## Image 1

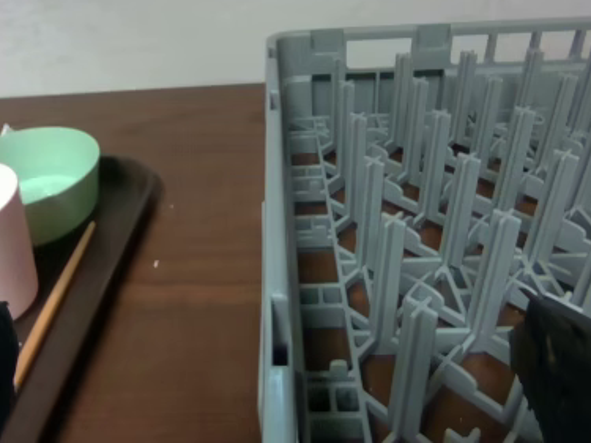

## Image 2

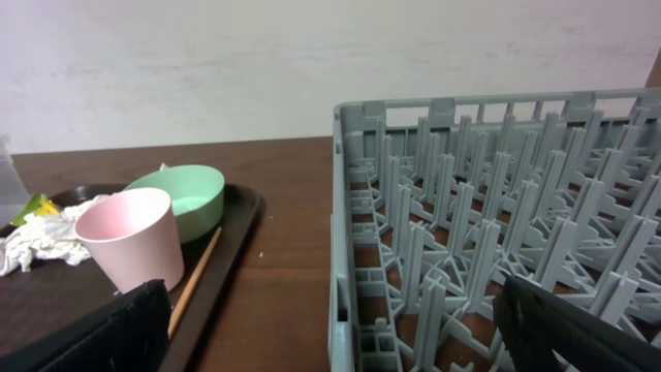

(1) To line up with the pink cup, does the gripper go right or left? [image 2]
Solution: Left
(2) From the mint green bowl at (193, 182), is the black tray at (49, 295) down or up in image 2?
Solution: Down
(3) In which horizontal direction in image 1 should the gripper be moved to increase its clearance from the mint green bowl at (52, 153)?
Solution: Right
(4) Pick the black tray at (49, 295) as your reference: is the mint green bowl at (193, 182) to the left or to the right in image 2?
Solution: Right
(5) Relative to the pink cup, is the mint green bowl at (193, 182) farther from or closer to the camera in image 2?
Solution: Farther
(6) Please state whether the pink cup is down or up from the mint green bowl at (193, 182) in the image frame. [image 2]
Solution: Down
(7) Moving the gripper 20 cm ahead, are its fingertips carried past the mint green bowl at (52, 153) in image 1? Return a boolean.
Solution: False
